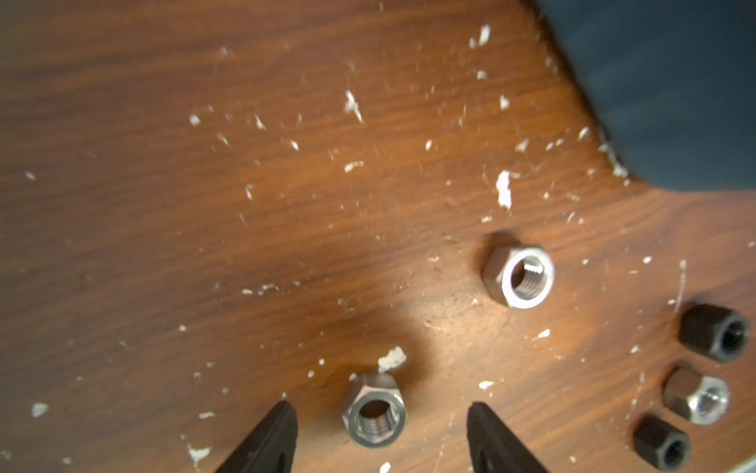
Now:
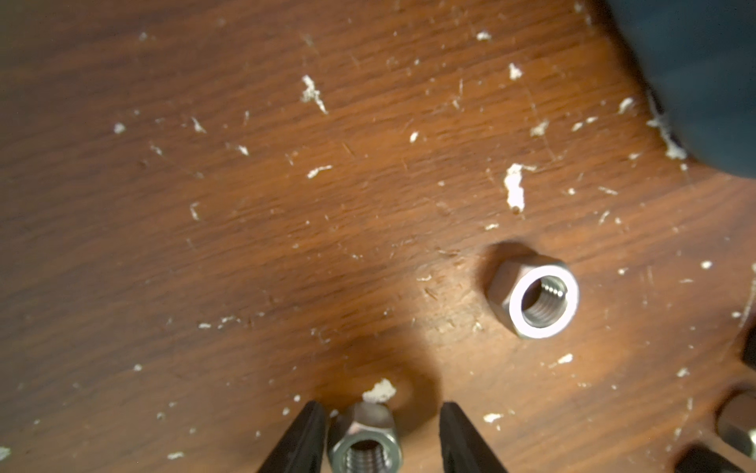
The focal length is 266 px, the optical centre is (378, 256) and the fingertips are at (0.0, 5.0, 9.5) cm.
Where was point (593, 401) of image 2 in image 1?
[567, 372]
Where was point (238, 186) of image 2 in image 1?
[287, 173]
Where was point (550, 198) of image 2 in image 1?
[530, 200]
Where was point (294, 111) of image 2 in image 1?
[337, 118]
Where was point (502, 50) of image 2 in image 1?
[495, 86]
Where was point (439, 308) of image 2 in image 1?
[444, 285]
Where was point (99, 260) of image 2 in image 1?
[163, 229]
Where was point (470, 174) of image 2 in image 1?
[470, 177]
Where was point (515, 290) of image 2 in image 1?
[506, 268]
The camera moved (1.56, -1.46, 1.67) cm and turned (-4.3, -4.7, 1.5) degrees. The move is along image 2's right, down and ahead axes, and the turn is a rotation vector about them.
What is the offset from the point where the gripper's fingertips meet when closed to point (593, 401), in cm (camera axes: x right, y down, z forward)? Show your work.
Same point in image 1: (567, 372)
Lens distortion: small
Without the rotation = (567, 372) rotated by (4.3, 4.7, -1.5) degrees = (598, 350)
Parallax in y = 350 - 401 = -51 px
Pixels from centre = 350 - 256 = 94 px
Depth = (focal length * move down - pixels from centre * move ahead) / parallax = (266 * (-1.46) - 94 * 1.67) / (-51) = (-388.36 - 156.98) / (-51) = -545.34 / (-51) = 10.7 cm
Right of the camera ~ 8.7 cm
Down from the camera ~ 5.4 cm
From the fingertips = (right, down, depth) - fingertips = (8.7, 5.4, 10.7) - (0.0, 5.0, 9.5) = (8.7, 0.4, 1.2) cm
Is that point where the fingertips would close? no
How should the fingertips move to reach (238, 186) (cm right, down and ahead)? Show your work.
Same point in image 1: (287, 173)
Lens distortion: small
Without the rotation = (287, 173) rotated by (4.3, 4.7, -1.5) degrees = (306, 155)
Parallax in x = 306 - 238 = 68 px
Pixels from centre = 306 - 378 = -72 px
Depth = (focal length * move right - pixels from centre * move ahead) / parallax = (266 * 1.56 - (-72) * 1.67) / 68 = (414.96 - (-120.24)) / 68 = 535.2 / 68 = 7.9 cm
Right of the camera = (x - centre x) * depth / focal length = (238 - 378) * 7.9 / 266 = -4.2 cm
Down from the camera = (y - centre y) * depth / focal length = (186 - 256) * 7.9 / 266 = -2.1 cm
From the fingertips = (right, down, depth) - fingertips = (-4.2, -2.1, 7.9) - (0.0, 5.0, 9.5) = (-4.2, -7.1, -1.6) cm
Is that point where the fingertips would close? no
